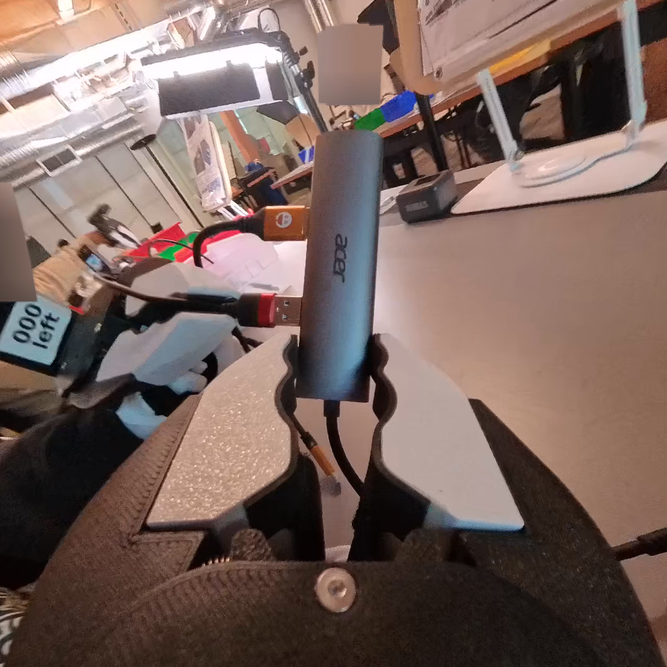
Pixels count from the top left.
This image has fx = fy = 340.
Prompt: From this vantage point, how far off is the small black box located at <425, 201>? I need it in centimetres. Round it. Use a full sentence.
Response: The small black box located at <425, 201> lies at roughly 51 cm from the camera.

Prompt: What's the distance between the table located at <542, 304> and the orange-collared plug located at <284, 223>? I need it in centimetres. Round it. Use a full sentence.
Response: The real-world distance between the table located at <542, 304> and the orange-collared plug located at <284, 223> is approximately 22 cm.

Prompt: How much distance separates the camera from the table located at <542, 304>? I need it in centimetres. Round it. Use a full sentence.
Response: Seen from the camera, the table located at <542, 304> lies at a depth of 26 cm.

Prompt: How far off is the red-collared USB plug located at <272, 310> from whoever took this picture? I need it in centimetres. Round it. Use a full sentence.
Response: The camera sees the red-collared USB plug located at <272, 310> at a depth of 14 cm.

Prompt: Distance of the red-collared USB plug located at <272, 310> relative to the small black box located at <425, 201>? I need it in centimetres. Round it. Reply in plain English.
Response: Straight-line distance, the small black box located at <425, 201> to the red-collared USB plug located at <272, 310>: 44 cm.

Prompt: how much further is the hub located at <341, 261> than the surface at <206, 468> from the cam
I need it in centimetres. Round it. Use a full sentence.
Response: The hub located at <341, 261> sits deeper in the scene than the surface at <206, 468>, by 6 cm.

